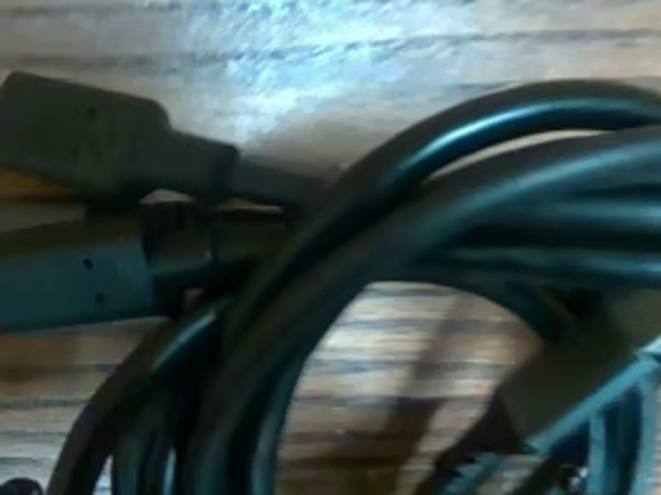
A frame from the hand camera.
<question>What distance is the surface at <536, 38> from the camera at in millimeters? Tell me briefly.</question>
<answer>Depth: 129 mm.</answer>
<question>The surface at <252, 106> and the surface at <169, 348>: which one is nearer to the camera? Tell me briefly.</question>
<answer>The surface at <169, 348>, I think.</answer>
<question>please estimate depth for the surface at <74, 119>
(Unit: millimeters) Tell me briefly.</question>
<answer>95 mm, roughly.</answer>
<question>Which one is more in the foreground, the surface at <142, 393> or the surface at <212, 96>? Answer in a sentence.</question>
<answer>The surface at <142, 393> is in front.</answer>
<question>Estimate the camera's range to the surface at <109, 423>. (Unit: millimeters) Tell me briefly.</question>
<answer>93 mm from the camera.</answer>
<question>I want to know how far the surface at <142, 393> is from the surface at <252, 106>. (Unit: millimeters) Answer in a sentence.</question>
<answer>That's roughly 47 mm.</answer>
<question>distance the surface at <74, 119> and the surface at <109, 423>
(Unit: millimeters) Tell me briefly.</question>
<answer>Roughly 35 mm.</answer>
